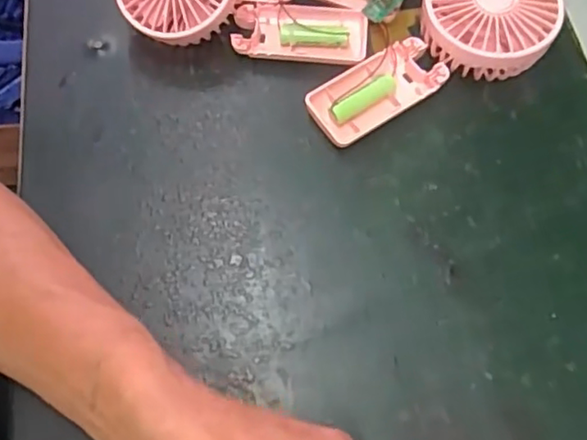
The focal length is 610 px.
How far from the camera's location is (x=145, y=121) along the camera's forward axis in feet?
1.366

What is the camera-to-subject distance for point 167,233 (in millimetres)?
392

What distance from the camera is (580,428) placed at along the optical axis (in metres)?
0.361

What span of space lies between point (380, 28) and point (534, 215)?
16.6cm

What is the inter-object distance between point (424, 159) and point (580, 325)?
131 millimetres

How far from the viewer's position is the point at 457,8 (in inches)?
15.98

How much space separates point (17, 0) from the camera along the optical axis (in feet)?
3.355

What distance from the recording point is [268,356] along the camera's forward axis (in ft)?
1.214

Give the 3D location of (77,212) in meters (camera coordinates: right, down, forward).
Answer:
(-0.139, -0.005, 0.389)

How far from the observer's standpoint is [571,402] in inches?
14.37

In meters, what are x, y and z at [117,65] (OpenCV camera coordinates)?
(-0.131, -0.115, 0.436)

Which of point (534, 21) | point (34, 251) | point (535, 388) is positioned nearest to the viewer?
point (34, 251)

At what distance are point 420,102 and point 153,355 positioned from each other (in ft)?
0.793

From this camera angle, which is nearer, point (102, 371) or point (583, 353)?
point (102, 371)

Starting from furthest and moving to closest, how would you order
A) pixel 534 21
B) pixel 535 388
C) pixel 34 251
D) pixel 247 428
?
pixel 534 21
pixel 535 388
pixel 34 251
pixel 247 428

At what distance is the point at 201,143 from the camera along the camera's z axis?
415 millimetres

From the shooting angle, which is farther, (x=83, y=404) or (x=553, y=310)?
(x=553, y=310)

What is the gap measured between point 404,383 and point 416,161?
13.7cm

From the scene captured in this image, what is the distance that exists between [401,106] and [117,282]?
8.46 inches

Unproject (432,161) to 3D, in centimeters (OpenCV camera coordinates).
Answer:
(9.1, -4.0, 41.0)

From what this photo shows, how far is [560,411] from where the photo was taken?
0.364m

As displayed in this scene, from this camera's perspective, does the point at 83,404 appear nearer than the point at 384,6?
Yes

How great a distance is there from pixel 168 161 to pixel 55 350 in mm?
149
